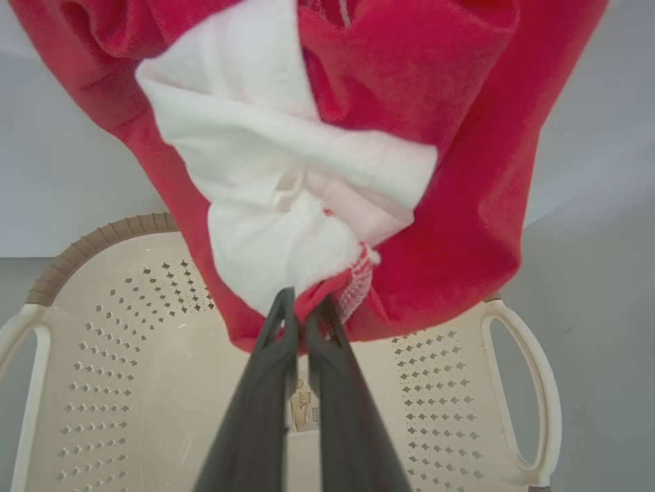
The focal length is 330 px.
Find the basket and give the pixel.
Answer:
(94,236)

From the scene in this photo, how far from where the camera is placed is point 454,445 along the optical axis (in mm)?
241

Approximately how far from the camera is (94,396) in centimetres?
20.1

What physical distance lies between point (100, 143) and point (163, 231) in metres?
0.064

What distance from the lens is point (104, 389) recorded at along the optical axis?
0.216 metres

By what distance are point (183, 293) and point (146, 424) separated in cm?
11.3

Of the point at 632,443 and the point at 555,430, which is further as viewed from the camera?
the point at 632,443

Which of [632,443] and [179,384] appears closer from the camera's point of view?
[179,384]

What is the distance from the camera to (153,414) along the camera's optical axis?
10.50 inches

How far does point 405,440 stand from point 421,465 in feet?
0.080

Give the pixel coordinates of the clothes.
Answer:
(443,171)

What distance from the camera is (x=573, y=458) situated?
36.2cm

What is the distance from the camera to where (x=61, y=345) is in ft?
0.567

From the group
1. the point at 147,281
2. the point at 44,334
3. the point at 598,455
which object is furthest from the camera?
the point at 598,455

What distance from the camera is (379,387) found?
325 millimetres

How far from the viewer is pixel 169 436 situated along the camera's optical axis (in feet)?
0.867

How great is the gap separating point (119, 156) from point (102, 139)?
1.7cm

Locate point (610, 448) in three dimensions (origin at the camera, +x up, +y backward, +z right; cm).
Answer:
(-23.9, -38.0, 33.5)

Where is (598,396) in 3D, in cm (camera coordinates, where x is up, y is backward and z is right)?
(-18.6, -40.6, 33.5)
